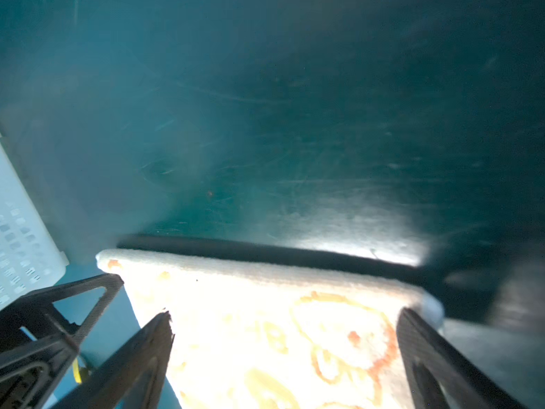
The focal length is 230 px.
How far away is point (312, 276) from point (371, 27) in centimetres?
9.1

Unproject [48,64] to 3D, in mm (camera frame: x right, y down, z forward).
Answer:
(-150, -88, 157)

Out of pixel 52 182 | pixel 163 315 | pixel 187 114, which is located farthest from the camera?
pixel 52 182

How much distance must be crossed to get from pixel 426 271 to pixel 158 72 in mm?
142

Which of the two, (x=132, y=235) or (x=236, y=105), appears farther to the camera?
(x=132, y=235)

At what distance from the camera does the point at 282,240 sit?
0.115 metres

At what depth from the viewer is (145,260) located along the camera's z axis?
180 mm

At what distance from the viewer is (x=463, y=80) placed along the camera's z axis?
0.060 meters

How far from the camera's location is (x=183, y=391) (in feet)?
0.789

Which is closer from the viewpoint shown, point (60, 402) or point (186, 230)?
point (60, 402)

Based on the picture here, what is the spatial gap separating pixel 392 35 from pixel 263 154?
58 millimetres

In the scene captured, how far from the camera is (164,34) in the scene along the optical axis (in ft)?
0.335

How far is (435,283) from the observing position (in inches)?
3.40

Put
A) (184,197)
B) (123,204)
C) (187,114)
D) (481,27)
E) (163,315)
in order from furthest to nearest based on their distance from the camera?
(123,204), (184,197), (187,114), (163,315), (481,27)

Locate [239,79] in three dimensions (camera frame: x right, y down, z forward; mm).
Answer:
(-13, -47, 93)

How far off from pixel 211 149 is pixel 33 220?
0.302m

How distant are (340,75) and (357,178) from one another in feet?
0.110

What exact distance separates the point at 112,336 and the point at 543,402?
1.431ft

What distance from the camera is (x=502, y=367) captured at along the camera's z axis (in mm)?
86

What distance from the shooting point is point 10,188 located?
0.264 metres

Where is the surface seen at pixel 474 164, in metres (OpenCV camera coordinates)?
(0.059, -0.011, 0.066)

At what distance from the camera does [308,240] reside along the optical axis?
0.352 ft

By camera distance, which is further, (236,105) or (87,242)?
(87,242)
